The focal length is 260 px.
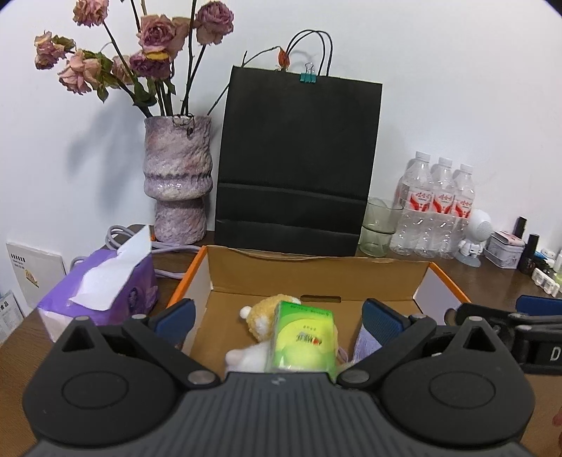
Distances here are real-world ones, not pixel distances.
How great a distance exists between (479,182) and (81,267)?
32.02 inches

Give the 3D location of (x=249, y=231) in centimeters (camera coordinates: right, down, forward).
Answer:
(-5.3, -0.9, 45.3)

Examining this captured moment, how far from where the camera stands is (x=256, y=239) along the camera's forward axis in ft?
1.505

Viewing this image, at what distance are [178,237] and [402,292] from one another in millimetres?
402

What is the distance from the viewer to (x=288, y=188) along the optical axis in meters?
0.431

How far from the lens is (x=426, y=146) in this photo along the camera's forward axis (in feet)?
1.625

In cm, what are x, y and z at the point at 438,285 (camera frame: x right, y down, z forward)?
(22.5, 7.0, 32.2)

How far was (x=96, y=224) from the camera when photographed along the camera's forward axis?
1.940ft

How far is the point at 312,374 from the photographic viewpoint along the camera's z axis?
0.200ft

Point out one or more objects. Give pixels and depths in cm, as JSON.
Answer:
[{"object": "fuzzy yellow toy", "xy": [262, 315], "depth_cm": 25.9}]

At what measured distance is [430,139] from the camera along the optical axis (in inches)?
19.24

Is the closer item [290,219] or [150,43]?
[150,43]

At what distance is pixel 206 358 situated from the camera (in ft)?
0.820

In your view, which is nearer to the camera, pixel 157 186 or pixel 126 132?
pixel 157 186

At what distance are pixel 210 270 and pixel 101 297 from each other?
6.60 inches

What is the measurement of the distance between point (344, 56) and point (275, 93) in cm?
19.8

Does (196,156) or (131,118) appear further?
(131,118)

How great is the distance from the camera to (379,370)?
2.43 inches
